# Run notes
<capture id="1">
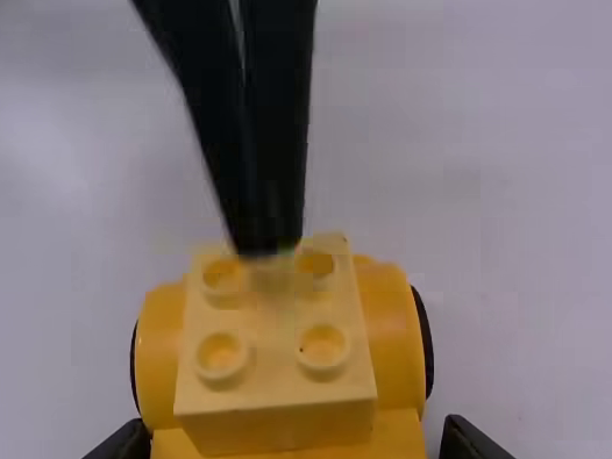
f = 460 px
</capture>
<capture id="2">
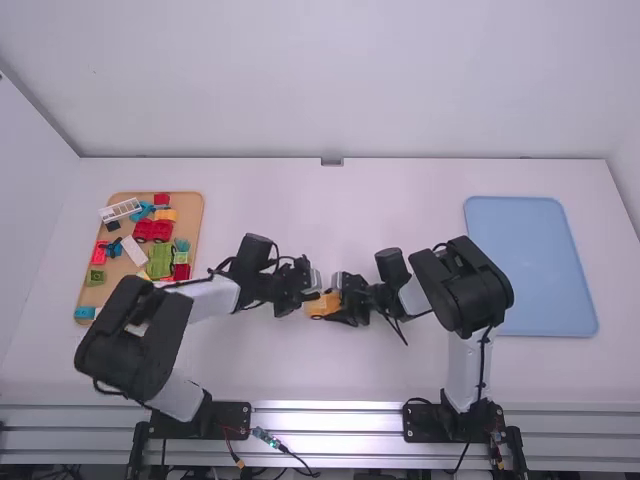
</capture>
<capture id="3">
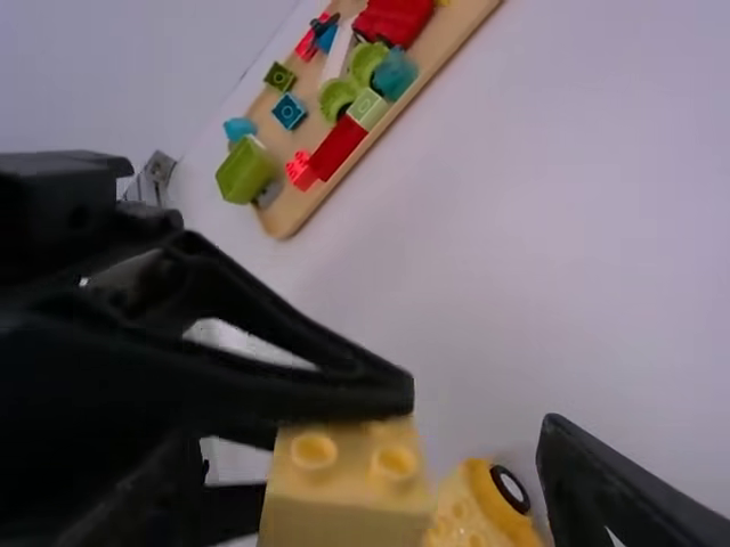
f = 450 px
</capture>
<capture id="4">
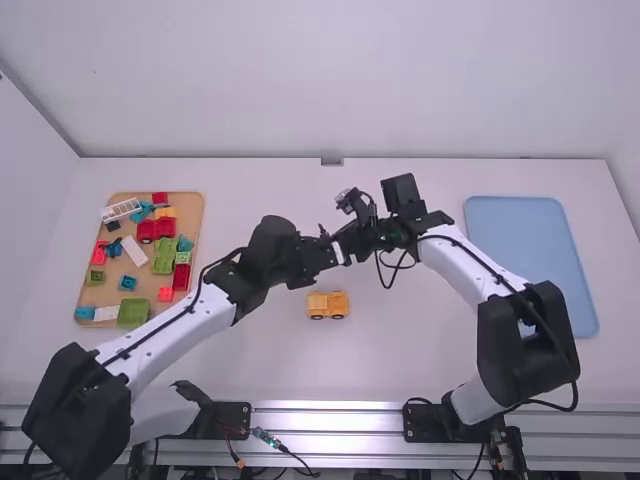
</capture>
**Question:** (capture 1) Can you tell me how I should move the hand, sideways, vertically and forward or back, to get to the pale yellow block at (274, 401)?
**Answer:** 0.4 cm to the left, then 2.4 cm up, then 1.5 cm back.

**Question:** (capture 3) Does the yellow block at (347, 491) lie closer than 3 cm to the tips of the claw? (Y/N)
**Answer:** Y.

